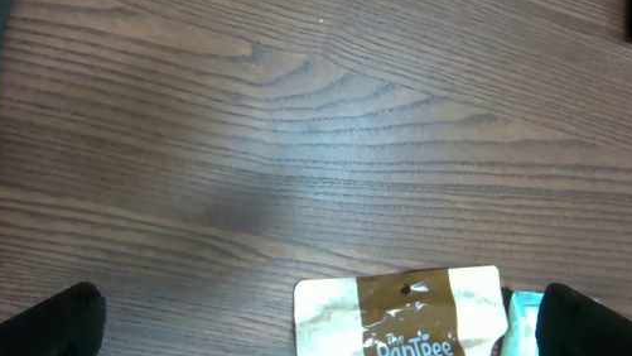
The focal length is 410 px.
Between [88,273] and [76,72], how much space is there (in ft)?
0.403

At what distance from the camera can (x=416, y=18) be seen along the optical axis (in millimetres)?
288

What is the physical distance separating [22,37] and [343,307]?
0.857ft

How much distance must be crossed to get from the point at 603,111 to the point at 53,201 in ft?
1.323

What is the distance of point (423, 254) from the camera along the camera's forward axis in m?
0.299

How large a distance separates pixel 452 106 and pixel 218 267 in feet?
0.650

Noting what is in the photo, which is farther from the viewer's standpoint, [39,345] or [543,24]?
[543,24]

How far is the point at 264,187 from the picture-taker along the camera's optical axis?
0.272 metres

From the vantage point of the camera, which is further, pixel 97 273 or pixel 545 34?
pixel 545 34

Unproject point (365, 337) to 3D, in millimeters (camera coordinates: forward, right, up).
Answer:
(276, 33, -106)

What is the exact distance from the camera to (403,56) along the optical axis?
0.942 ft

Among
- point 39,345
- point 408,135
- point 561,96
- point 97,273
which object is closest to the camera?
point 39,345

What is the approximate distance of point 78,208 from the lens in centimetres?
24.9

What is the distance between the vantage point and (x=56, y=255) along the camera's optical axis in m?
0.247

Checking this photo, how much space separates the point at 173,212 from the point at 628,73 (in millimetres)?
368

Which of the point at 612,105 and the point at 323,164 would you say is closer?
the point at 323,164

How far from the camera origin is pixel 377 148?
0.287 m

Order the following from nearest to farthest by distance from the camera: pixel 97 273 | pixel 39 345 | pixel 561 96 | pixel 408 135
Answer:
1. pixel 39 345
2. pixel 97 273
3. pixel 408 135
4. pixel 561 96

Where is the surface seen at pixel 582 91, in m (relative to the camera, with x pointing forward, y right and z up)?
(0.320, 0.211, 0.069)

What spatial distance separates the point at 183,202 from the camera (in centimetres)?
26.1

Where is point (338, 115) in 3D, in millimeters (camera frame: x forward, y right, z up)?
(280, 15, 43)

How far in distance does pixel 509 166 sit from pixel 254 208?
0.193 m

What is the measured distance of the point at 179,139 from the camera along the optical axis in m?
0.259
